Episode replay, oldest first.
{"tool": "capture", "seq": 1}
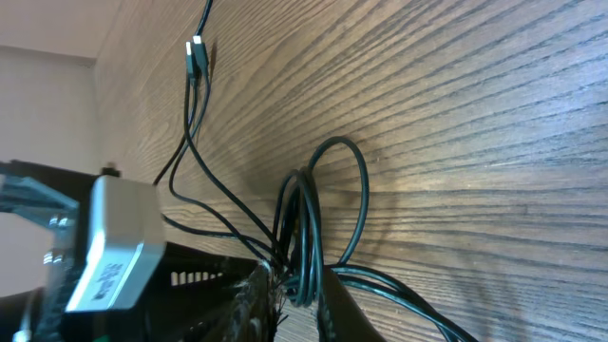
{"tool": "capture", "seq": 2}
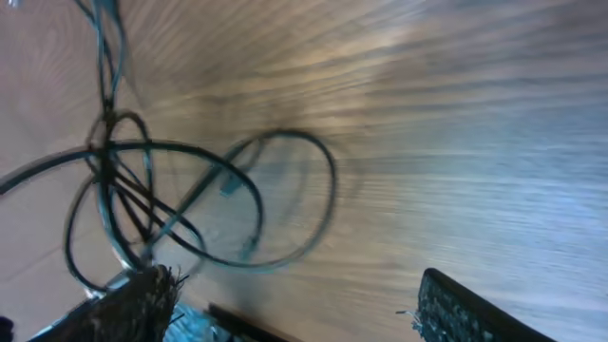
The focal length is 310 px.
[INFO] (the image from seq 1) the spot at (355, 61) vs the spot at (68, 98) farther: the spot at (68, 98)
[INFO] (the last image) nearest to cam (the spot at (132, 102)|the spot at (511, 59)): the spot at (511, 59)
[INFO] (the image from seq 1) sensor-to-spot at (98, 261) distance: 11.7 centimeters
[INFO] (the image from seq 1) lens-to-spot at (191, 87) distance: 37.2 centimeters
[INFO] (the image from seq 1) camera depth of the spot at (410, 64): 17.2 centimeters
